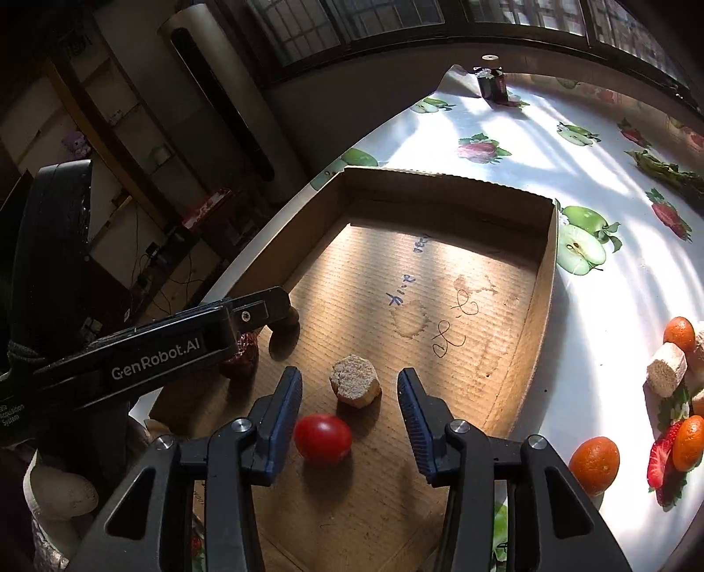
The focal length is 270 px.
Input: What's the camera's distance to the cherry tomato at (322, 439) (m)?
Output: 0.125
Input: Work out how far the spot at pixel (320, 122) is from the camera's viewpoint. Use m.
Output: 1.470
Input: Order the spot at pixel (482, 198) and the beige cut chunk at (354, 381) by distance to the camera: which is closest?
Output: beige cut chunk at (354, 381)
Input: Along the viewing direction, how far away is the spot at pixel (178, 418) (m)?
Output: 0.185
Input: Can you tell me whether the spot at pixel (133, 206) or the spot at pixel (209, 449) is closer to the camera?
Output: spot at pixel (209, 449)
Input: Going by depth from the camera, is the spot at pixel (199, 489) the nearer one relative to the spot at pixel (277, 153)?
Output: yes
